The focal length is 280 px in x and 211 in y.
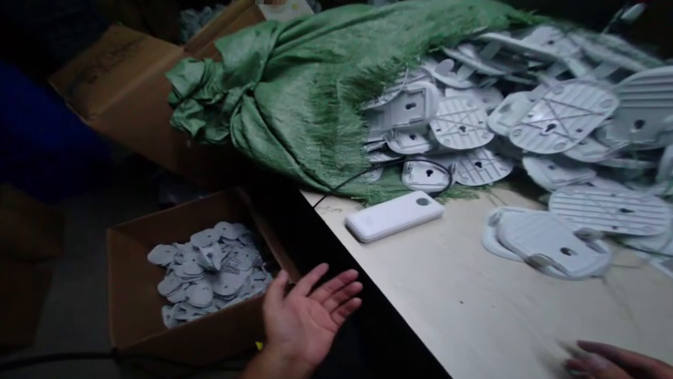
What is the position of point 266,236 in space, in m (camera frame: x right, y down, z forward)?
(-0.230, 0.203, 0.861)

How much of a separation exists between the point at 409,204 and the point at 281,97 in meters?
0.335

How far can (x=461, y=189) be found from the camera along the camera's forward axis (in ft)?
1.748

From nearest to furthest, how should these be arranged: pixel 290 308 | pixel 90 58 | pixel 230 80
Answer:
pixel 290 308 < pixel 230 80 < pixel 90 58

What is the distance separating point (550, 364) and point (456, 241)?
0.211m

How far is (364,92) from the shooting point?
1.671 feet

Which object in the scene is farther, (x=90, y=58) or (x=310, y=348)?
(x=90, y=58)

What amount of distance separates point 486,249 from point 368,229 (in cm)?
17.3

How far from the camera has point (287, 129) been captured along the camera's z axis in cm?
51.4

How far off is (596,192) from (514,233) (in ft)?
0.488

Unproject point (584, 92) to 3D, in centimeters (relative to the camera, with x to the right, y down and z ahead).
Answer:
(33.1, -16.7, 47.5)

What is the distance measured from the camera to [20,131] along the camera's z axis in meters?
1.277

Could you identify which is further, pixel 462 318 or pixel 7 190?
pixel 7 190

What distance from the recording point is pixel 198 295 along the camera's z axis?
3.100 ft

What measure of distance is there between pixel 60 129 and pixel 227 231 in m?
1.257

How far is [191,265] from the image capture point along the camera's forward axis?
1.022 meters

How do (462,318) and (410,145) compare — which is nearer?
(462,318)

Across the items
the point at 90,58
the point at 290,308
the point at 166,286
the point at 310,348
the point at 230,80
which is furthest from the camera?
the point at 166,286

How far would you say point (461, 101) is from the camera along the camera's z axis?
1.758ft

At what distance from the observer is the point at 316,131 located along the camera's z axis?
20.54 inches

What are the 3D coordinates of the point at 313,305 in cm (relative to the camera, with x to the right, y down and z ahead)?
(-2.8, 20.0, 33.2)

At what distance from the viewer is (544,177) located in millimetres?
479

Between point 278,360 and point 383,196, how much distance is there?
0.369 meters
